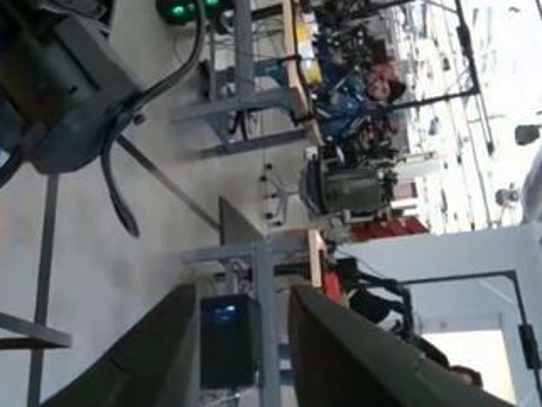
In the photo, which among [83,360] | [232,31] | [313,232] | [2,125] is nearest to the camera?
[2,125]

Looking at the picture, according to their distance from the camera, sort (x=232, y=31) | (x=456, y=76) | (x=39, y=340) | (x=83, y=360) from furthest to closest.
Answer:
(x=456, y=76), (x=232, y=31), (x=83, y=360), (x=39, y=340)

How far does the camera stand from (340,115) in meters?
3.833

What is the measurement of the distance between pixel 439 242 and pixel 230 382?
8.596ft

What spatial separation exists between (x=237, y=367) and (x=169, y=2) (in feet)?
7.393

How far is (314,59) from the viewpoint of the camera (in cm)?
344.3

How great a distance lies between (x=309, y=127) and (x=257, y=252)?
3.074 feet

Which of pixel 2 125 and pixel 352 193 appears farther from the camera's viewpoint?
pixel 352 193

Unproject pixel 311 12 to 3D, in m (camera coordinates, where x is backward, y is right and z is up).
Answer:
(-3.597, 0.242, 1.215)

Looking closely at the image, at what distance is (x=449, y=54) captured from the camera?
4.183 m

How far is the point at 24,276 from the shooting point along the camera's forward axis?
187.9 centimetres

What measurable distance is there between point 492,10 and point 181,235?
278.3 cm

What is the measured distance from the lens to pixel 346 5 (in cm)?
398.0

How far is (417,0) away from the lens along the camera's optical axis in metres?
4.119

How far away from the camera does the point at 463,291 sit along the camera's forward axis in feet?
12.730

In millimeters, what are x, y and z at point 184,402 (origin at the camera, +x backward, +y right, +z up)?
(-73, -12, -27)

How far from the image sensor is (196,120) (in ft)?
12.855

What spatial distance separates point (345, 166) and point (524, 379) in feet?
8.242

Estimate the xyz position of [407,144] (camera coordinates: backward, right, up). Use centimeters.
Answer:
(-495.0, 114.2, 50.5)

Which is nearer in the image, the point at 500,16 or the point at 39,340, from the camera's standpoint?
the point at 39,340

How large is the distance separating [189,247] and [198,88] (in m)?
1.200

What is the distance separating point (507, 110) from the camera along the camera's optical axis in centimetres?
437.1

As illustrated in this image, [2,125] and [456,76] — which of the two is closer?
[2,125]
